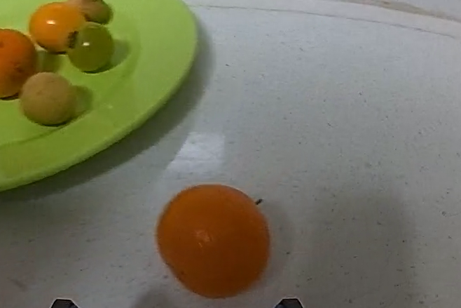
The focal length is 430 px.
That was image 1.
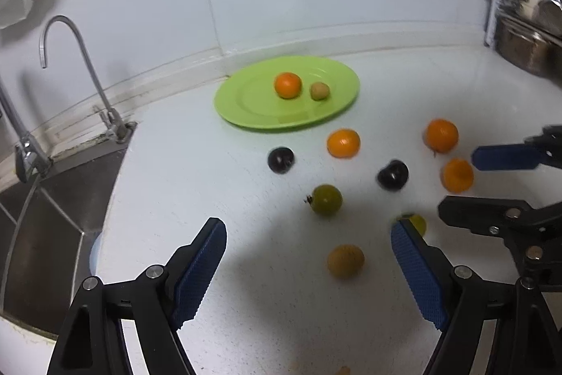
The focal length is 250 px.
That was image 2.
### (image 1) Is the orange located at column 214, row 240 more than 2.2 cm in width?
yes

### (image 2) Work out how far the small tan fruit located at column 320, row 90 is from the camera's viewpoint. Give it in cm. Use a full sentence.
The small tan fruit located at column 320, row 90 has a depth from the camera of 34.2 cm.

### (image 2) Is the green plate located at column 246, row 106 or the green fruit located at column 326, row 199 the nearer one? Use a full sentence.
Comparing the green plate located at column 246, row 106 with the green fruit located at column 326, row 199, the nearer to the camera is the green fruit.

